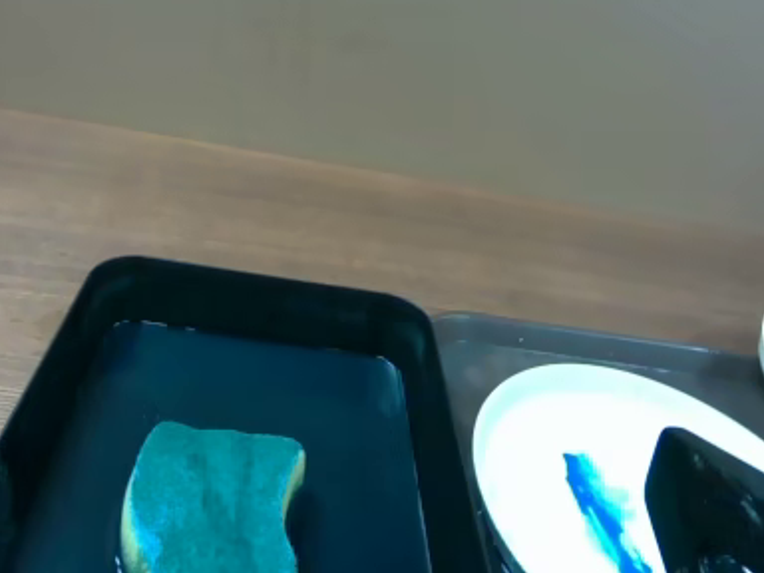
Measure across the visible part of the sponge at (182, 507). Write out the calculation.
Physical size ≈ 6.1 cm
Edge pixels: (122, 507), (289, 507)
Apparent size = 289 - 122 = 167 px
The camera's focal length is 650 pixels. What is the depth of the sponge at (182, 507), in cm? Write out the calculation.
Depth = focal length · physical size / apparent size = 650 · 6.1 / 167 = 23.7 cm
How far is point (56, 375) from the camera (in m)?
0.289
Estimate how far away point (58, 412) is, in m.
0.288
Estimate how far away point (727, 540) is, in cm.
7.6
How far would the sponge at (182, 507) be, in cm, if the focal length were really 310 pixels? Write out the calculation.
Depth = focal length · physical size / apparent size = 310 · 6.1 / 167 = 11.3 cm
